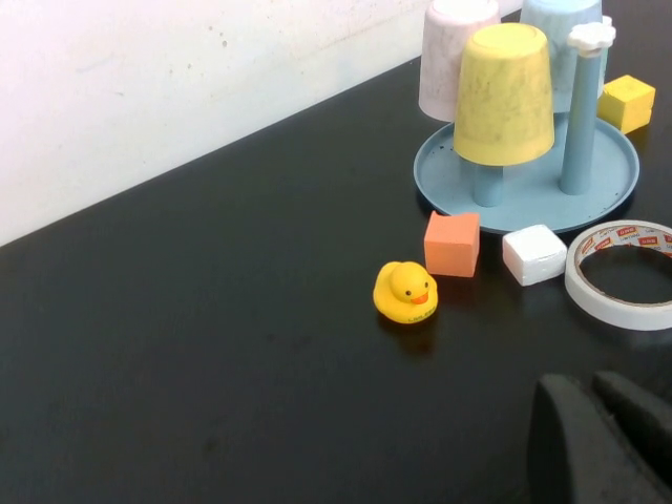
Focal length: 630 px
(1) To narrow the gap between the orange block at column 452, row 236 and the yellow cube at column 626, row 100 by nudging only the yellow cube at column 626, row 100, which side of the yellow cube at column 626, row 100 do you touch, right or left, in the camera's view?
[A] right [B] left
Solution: A
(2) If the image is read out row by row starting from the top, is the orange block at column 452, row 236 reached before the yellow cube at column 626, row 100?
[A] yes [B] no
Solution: B
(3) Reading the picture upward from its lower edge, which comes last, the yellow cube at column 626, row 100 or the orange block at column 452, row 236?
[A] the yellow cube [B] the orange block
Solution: A
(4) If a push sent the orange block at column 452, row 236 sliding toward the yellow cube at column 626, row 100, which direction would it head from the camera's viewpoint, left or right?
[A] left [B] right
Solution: B
